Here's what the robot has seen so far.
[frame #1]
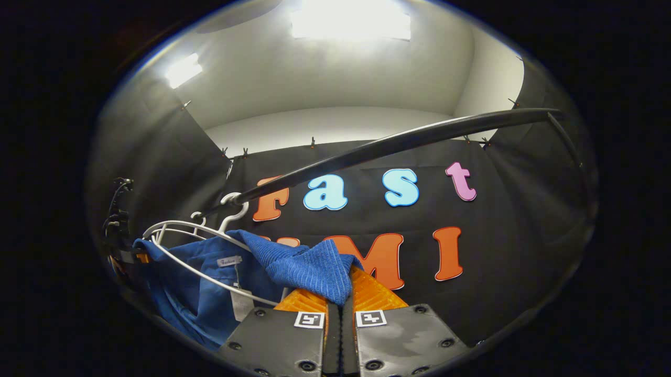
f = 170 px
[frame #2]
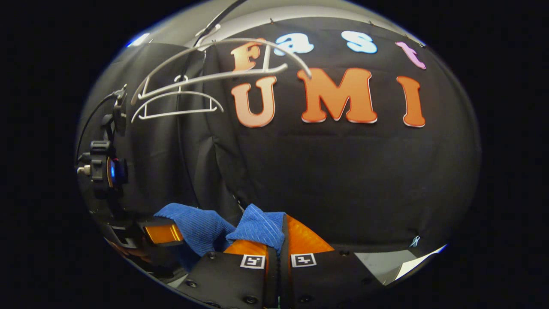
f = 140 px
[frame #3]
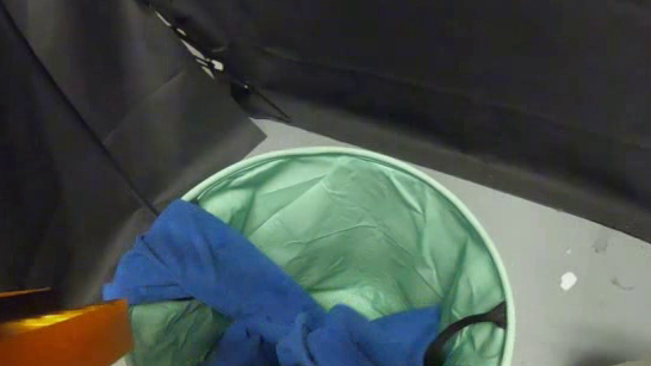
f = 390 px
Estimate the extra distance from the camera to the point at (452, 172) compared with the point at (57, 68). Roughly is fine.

345 mm

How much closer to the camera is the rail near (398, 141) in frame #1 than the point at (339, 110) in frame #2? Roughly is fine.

371 mm

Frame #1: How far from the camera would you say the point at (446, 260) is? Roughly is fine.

574 mm

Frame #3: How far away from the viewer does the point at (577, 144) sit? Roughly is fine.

756 mm

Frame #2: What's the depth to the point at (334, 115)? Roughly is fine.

533 mm

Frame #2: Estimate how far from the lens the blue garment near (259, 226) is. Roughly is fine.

106 mm

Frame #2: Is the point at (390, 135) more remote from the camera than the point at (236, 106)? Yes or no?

No

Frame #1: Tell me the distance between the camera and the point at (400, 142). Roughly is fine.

146 mm

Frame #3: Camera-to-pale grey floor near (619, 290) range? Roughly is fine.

771 mm

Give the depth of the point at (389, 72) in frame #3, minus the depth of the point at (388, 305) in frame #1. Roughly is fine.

742 mm

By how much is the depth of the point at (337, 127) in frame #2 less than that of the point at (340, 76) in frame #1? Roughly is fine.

1173 mm

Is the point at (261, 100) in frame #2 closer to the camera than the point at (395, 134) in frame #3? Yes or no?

Yes

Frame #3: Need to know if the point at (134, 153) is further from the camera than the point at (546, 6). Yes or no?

Yes

